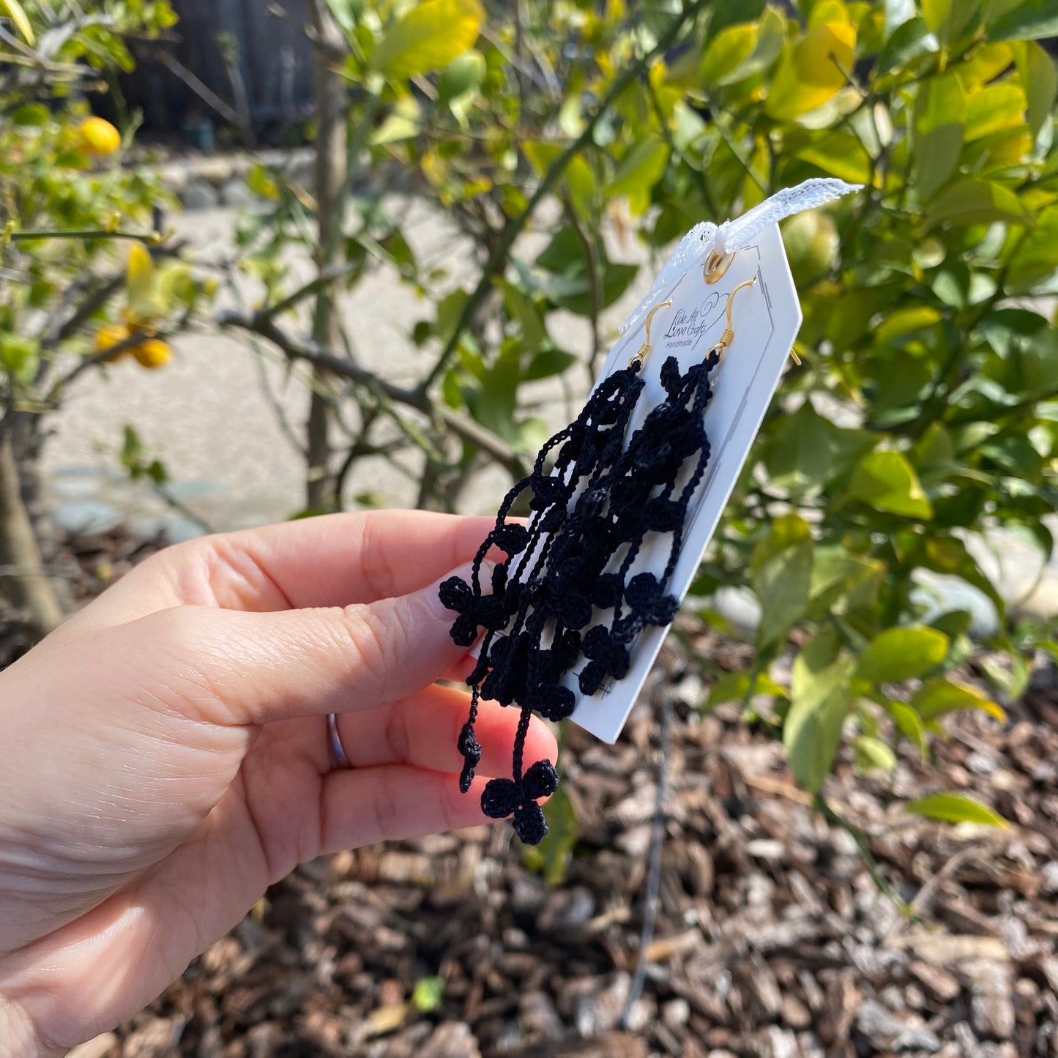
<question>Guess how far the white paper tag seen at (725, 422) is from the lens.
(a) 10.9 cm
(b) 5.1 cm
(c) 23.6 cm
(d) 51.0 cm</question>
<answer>(c) 23.6 cm</answer>
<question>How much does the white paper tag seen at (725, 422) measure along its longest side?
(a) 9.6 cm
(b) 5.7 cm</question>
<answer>(a) 9.6 cm</answer>
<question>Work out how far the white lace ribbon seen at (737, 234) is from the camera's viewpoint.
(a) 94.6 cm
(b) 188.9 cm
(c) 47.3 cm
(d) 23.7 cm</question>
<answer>(d) 23.7 cm</answer>
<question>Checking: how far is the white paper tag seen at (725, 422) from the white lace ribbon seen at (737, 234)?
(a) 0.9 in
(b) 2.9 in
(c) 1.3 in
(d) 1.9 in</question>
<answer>(c) 1.3 in</answer>
